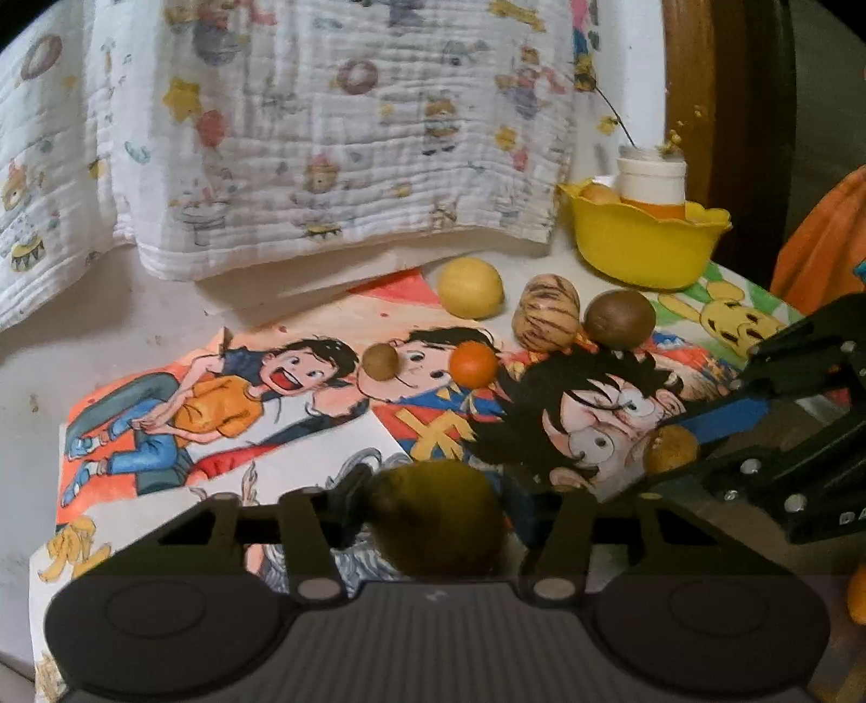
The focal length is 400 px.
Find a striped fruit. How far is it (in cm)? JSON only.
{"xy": [545, 323], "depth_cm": 28.5}
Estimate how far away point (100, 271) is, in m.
0.226
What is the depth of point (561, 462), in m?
0.219
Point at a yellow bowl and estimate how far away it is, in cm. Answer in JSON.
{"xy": [642, 250], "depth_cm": 36.6}
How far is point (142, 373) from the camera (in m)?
0.282
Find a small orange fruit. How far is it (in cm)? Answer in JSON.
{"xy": [473, 364], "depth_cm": 26.7}
